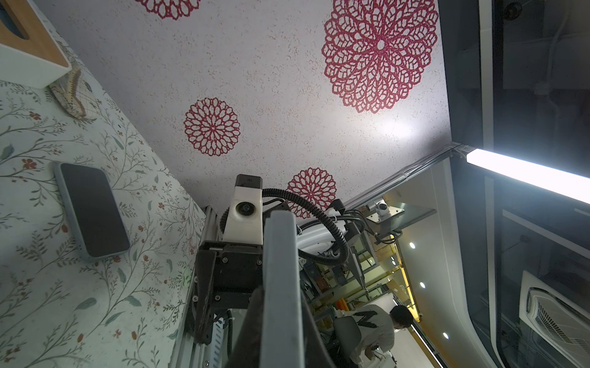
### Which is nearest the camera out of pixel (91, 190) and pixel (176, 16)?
pixel (91, 190)

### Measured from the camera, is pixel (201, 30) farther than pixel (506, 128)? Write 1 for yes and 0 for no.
0

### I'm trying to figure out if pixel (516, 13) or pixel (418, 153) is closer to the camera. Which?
pixel (418, 153)

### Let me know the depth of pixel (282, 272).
75 millimetres

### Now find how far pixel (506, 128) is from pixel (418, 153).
1926 millimetres

